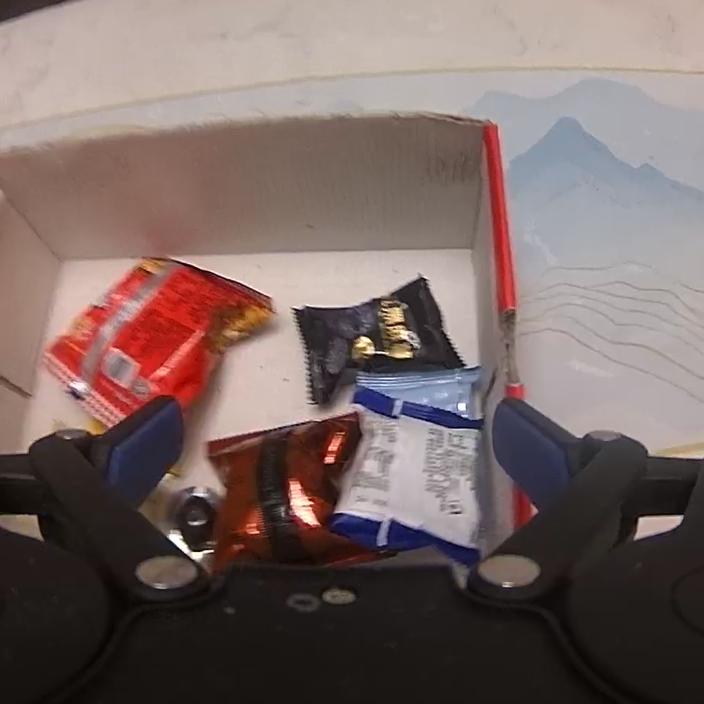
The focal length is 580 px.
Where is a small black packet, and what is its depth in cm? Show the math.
Location: (393, 332)
Edges: (306, 357), (442, 322)
Size in pixels = sqrt((442 - 306)^2 + (357 - 322)^2) = 140 px
Actual size ≈ 7.3 cm
Distance from the camera = focal length * actual size / size in pixels = 580 * 7.3 / 140 = 30.2 cm
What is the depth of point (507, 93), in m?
0.400
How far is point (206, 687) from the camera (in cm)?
4.1
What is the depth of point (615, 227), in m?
0.337
